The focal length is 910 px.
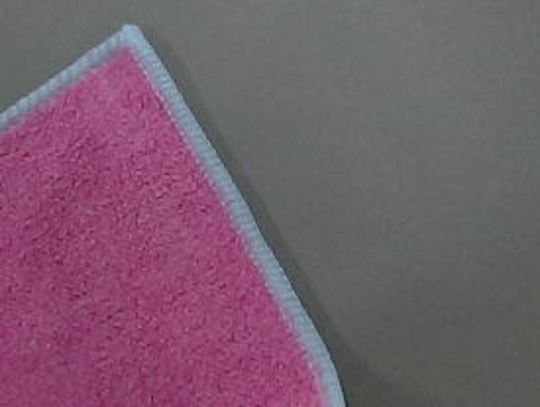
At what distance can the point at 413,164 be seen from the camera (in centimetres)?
26.3

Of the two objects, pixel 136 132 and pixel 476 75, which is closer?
pixel 476 75

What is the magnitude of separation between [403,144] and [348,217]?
0.087 feet

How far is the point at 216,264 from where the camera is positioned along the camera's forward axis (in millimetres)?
269

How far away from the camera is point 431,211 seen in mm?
260

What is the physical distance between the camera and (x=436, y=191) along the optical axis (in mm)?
260

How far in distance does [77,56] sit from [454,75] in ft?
0.393

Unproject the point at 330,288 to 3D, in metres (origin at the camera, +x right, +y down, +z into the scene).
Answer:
(0.018, 0.025, 0.263)

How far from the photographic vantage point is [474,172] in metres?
0.259

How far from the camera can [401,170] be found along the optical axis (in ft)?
0.865

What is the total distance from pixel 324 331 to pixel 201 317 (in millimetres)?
37

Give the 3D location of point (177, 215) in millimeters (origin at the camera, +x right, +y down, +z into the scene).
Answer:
(-28, 4, 275)

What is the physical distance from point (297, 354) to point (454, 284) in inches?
1.92

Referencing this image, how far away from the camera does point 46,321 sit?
27.8 cm

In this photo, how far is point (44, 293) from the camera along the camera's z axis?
0.280m

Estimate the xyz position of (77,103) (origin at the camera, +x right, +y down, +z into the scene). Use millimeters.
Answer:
(-61, -32, 289)

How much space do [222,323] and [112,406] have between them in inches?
1.64

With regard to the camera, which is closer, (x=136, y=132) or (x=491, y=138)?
(x=491, y=138)

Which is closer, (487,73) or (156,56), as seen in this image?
(487,73)

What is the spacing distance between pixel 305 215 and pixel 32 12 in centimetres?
11.6

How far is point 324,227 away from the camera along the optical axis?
0.873ft
